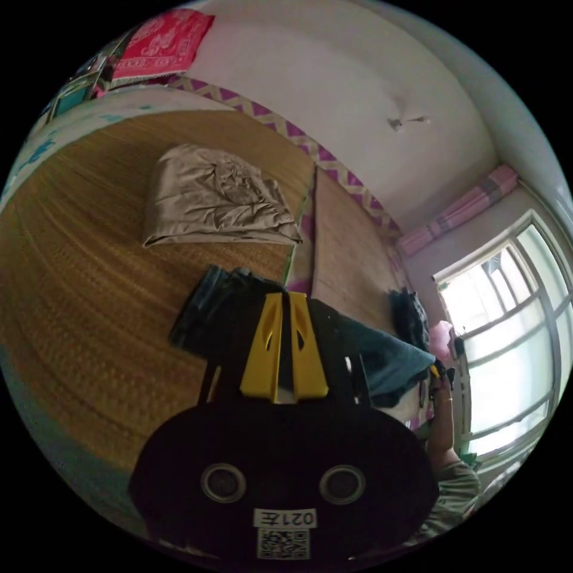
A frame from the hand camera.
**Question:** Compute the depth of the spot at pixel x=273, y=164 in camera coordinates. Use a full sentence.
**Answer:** Along the camera's viewing axis, the spot at pixel x=273, y=164 is 28.5 inches out.

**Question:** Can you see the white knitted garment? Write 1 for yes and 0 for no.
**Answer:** 0

